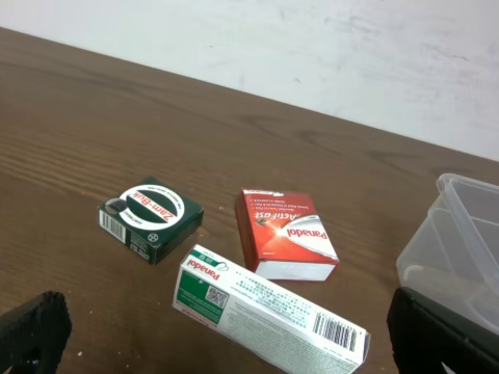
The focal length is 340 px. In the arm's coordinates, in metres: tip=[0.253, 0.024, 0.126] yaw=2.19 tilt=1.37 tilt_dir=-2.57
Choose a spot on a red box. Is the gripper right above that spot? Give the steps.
Red box: pixel (288, 249)
Spot straight below the gripper: below the picture
Gap right in the picture ≈ 0.082 m
Gap up in the picture ≈ 0.133 m
Picture right, in the arm's axes = (cos(yaw), sin(yaw)) = (cos(2.19), sin(2.19)) = (-0.580, 0.814)
Picture up, in the arm's axes = (-sin(yaw), cos(yaw)) = (-0.814, -0.580)
Move = gap right * picture right + gap up * picture up = 0.082 * (-0.580, 0.814) + 0.133 * (-0.814, -0.580) = (-0.156, -0.010) m
Goal = tip + move = (0.253, 0.024) + (-0.156, -0.010) = (0.097, 0.014) m
Distance to move = sqrt((-0.156)^2 + (-0.010)^2) = 0.156 m
Lined up (within 0.02 m)? 0.156 >= 0.02, so no
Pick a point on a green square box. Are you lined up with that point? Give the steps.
Green square box: pixel (150, 217)
Spot straight below the gripper: below the picture
Gap right in the picture ≈ -0.033 m
Gap up in the picture ≈ 0.150 m
Picture right, in the arm's axes = (cos(yaw), sin(yaw)) = (cos(2.19), sin(2.19)) = (-0.580, 0.814)
Picture up, in the arm's axes = (-sin(yaw), cos(yaw)) = (-0.814, -0.580)
Move = gap right * picture right + gap up * picture up = -0.033 * (-0.580, 0.814) + 0.150 * (-0.814, -0.580) = (-0.103, -0.114) m
Goal = tip + move = (0.253, 0.024) + (-0.103, -0.114) = (0.150, -0.090) m
Distance to move = sqrt((-0.103)^2 + (-0.114)^2) = 0.154 m
Lined up (within 0.02 m)? 0.154 >= 0.02, so no
